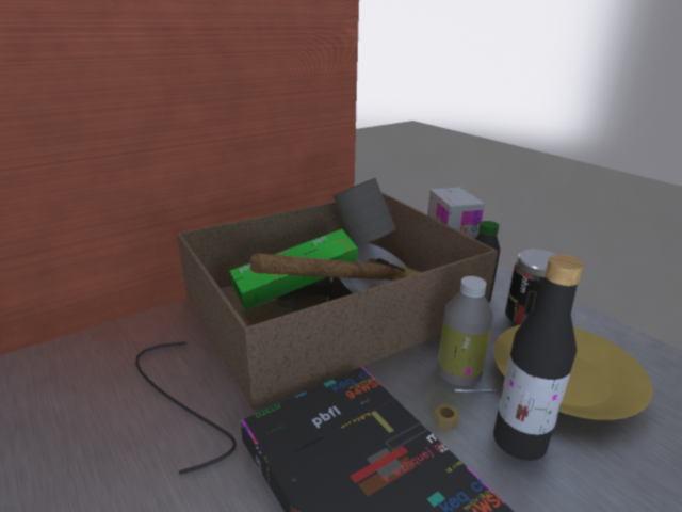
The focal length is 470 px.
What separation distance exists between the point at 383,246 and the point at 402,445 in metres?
0.523

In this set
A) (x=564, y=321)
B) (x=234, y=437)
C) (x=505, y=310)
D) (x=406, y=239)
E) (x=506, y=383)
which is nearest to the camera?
(x=564, y=321)

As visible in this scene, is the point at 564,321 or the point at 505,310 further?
the point at 505,310

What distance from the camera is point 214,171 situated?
3.352 ft

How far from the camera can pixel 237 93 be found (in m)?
0.986

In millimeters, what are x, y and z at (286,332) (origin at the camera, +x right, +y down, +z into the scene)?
(-65, 90, 560)

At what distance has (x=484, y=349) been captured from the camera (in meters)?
0.605

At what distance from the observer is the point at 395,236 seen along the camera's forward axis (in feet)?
3.037

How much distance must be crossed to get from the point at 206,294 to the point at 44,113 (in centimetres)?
45.1

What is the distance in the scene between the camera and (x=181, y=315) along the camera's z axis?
29.99 inches

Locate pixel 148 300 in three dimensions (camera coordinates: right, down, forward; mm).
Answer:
(-423, 97, 1044)

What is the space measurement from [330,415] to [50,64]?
28.53 inches

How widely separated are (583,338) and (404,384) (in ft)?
0.922

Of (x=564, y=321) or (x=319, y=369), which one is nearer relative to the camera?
(x=564, y=321)

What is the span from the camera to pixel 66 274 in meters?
0.922

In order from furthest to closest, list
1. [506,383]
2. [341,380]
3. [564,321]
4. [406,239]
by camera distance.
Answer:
[406,239], [341,380], [506,383], [564,321]

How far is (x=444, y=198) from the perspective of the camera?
811 mm

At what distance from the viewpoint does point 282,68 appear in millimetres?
1025

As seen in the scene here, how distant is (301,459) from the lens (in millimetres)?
482

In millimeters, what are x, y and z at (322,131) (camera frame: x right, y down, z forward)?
(-45, -300, 1146)

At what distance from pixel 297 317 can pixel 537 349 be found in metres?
0.262

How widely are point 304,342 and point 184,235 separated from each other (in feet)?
0.999

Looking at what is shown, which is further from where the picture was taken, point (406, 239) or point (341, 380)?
point (406, 239)
